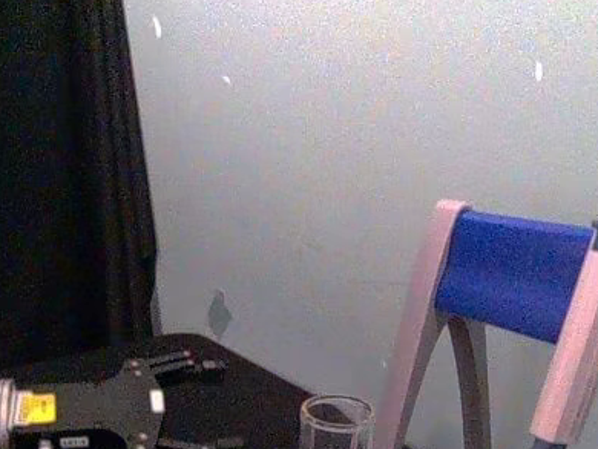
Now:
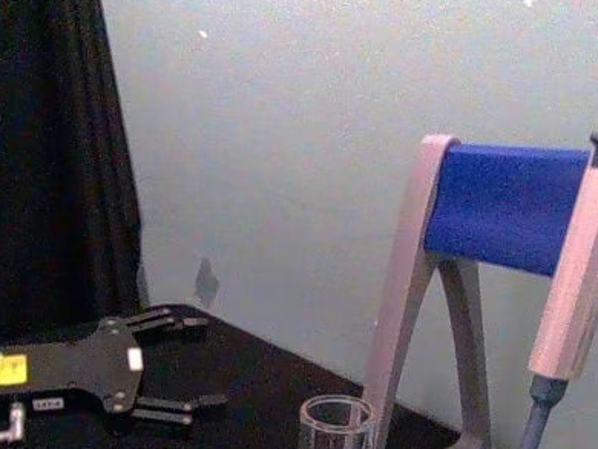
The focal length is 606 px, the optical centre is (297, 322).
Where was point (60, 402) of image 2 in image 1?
[85, 440]
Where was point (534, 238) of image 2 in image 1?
[538, 307]
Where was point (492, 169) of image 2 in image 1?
[502, 238]
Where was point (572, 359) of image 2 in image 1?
[571, 424]
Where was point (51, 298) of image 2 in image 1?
[65, 322]
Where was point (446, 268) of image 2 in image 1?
[455, 325]
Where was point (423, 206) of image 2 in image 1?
[435, 267]
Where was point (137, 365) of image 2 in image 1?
[159, 407]
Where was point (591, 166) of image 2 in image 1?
[592, 248]
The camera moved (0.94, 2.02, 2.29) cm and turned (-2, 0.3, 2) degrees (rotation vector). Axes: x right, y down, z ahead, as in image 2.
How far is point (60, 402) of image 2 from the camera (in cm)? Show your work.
In image 1: (85, 440)
Lens distortion: small
Without the rotation = (85, 440) rotated by (2, -0.3, -2) degrees = (87, 426)
Disparity in x = 87 − 60 = 27 px
Pixels from centre = 87 − 297 = -210 px
Depth = (focal length × move right − pixels from centre × move ahead) ÷ disparity = (606 × 0.94 − (-210) × 2.29) ÷ 27 = (569.64 − (-480.9)) ÷ 27 = 1050.54 ÷ 27 = 38.9 cm
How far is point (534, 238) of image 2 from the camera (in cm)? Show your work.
In image 1: (538, 307)
Lens distortion: small
Without the rotation = (538, 307) rotated by (2, -0.3, -2) degrees = (534, 278)
Disparity in y = 278 − 238 = 40 px
Pixels from centre = 278 − 322 = -44 px
Depth = (focal length × move down − pixels from centre × move ahead) ÷ disparity = (606 × 2.02 − (-44) × 2.29) ÷ 40 = (1224.12 − (-100.76)) ÷ 40 = 1324.88 ÷ 40 = 33.1 cm
